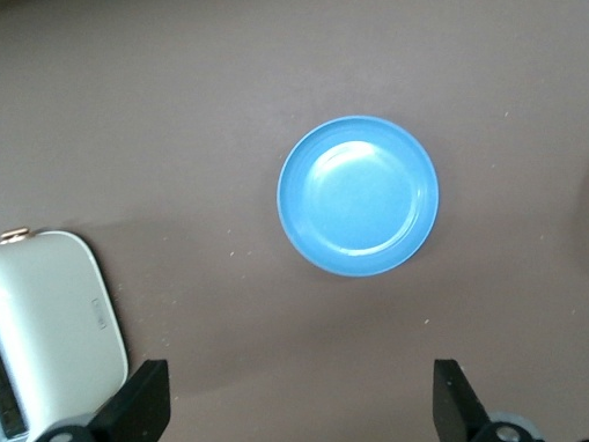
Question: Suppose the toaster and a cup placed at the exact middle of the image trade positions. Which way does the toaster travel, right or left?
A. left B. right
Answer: B

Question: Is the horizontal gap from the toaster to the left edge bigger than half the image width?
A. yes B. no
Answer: B

